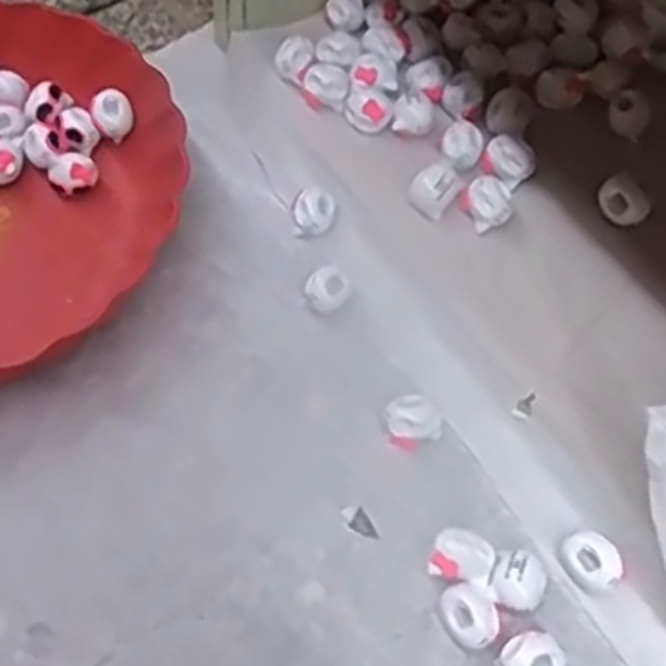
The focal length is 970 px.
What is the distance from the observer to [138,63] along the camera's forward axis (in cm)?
51.6

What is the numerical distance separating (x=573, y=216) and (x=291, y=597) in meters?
0.241

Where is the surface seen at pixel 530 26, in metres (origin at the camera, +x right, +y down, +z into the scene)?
(0.109, -0.173, 0.564)

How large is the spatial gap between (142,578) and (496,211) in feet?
0.795

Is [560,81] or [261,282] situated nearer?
[261,282]

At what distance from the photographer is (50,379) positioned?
45.5 cm

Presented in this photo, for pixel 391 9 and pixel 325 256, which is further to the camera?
pixel 391 9

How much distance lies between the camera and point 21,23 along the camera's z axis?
528 mm

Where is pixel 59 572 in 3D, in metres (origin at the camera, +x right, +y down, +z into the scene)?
(-0.119, 0.104, 0.409)

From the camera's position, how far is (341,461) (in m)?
0.444

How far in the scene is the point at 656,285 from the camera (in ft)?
1.617

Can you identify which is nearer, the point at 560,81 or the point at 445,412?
the point at 445,412

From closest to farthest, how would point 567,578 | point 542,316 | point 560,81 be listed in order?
point 567,578
point 542,316
point 560,81

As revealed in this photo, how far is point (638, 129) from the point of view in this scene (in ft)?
1.745

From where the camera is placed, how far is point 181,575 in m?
0.416

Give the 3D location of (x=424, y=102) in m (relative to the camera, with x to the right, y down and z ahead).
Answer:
(0.047, -0.122, 0.525)

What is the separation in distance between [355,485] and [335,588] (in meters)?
0.047

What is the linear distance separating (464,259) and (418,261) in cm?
2.2

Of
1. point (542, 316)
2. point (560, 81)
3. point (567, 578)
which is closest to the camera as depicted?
point (567, 578)

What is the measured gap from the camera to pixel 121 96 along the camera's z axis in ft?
1.694

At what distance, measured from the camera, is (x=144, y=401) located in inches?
17.74

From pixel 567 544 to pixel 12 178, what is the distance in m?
0.333

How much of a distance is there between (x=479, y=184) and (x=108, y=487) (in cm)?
23.3
